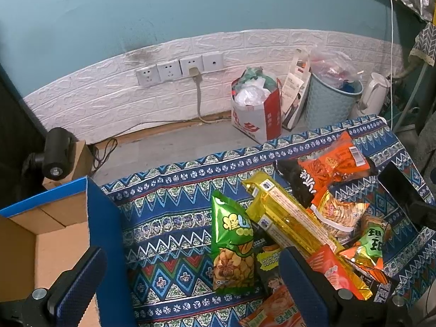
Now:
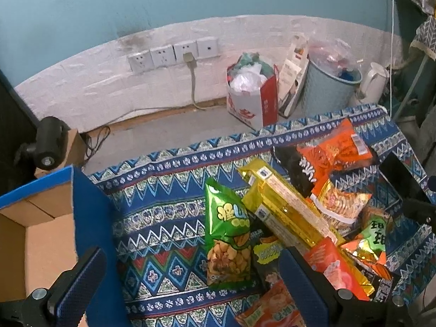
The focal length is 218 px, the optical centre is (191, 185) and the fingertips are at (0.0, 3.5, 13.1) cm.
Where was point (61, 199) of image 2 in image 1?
[74, 209]
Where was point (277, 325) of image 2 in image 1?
out of view
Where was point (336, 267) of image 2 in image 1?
[334, 272]
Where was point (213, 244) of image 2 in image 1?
[219, 252]
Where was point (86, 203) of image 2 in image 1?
[99, 213]
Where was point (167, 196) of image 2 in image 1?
[175, 207]
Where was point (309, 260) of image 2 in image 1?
[309, 266]
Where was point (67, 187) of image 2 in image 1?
[82, 197]
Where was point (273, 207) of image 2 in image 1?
[275, 218]
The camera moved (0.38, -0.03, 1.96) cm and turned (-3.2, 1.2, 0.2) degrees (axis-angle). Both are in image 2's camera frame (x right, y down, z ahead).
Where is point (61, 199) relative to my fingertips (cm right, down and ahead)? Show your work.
In image 1: (74, 209)
Lens distortion: too large to triangulate
Estimated depth ≈ 29.9 cm
Right of the camera ≈ -20.4 cm
Down from the camera ≈ 2.2 cm
From the fingertips = (right, down, depth) − fingertips = (-20.4, 2.2, 29.9) − (0.0, 3.5, 13.1) = (-20.4, -1.3, 16.8) cm
Is that point where the fingertips would close? no
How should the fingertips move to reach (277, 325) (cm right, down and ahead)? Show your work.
In image 1: out of view, so can't triangulate
Estimated depth ≈ 19.7 cm
Right of the camera ≈ 9.9 cm
Down from the camera ≈ 16.0 cm
From the fingertips = (right, down, depth) − fingertips = (9.9, 16.0, 19.7) − (0.0, 3.5, 13.1) = (9.9, 12.5, 6.6) cm
Is that point where the fingertips would close? no
